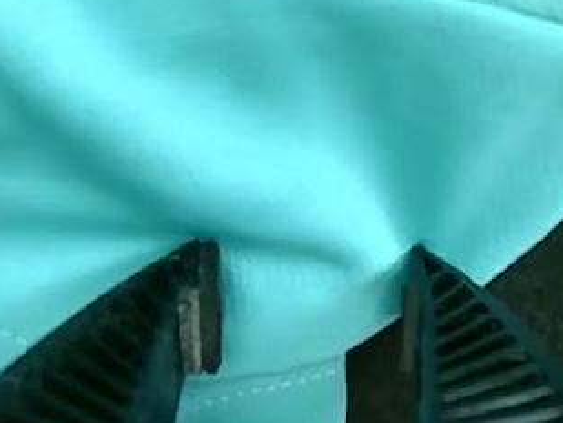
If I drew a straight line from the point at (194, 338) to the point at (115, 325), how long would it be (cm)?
1.4
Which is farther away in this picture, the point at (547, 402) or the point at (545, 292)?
point at (545, 292)
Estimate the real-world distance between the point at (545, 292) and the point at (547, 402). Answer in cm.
3.2
